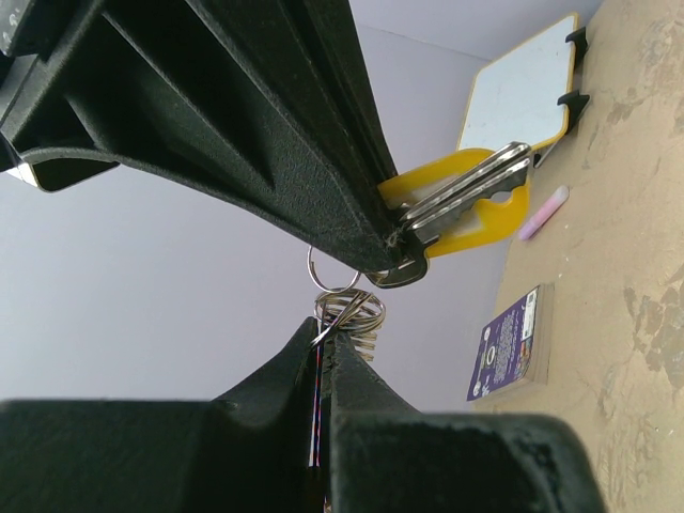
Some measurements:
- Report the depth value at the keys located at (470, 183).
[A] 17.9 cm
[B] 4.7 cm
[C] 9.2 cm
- [C] 9.2 cm
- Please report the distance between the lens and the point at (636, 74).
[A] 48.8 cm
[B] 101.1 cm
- [A] 48.8 cm
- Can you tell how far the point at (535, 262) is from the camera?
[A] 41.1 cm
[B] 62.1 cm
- [B] 62.1 cm
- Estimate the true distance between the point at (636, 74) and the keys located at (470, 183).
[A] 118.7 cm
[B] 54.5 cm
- [B] 54.5 cm
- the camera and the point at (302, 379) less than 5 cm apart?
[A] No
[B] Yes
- [A] No
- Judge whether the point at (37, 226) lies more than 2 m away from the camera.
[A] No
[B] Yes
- [A] No
